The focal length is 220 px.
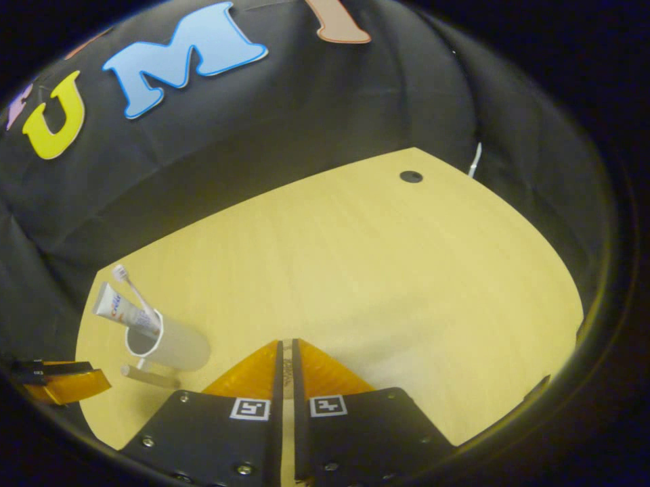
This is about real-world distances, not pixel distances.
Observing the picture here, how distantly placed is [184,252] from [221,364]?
13.07 inches

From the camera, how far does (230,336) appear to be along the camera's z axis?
0.266 m

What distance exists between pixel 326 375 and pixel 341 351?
0.153 m

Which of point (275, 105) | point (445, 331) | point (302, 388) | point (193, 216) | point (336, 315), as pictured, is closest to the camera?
point (302, 388)

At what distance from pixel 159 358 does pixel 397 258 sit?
34.6cm

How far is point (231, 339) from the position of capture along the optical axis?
0.859 ft

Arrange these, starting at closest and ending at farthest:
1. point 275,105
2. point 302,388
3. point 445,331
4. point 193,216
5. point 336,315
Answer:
point 302,388 < point 445,331 < point 336,315 < point 275,105 < point 193,216

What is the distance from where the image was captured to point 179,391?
5.4cm

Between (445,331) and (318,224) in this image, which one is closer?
(445,331)

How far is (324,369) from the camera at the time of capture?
9.7 cm

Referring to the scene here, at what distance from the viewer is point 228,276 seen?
1.182 ft

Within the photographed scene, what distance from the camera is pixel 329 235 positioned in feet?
1.251

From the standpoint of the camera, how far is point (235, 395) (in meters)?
0.067

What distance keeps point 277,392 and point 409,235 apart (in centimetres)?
31.8

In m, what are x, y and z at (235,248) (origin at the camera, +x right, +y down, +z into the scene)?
(-0.172, 0.009, 0.412)

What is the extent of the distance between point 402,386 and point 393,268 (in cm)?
17.7

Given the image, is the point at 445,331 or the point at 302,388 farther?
the point at 445,331

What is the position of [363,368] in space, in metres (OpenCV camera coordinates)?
(0.051, 0.151, 0.206)

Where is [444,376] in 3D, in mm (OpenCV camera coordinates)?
(143, 153, 175)

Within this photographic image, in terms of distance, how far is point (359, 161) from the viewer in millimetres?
567

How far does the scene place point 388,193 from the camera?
1.430 ft

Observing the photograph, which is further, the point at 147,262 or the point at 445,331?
the point at 147,262
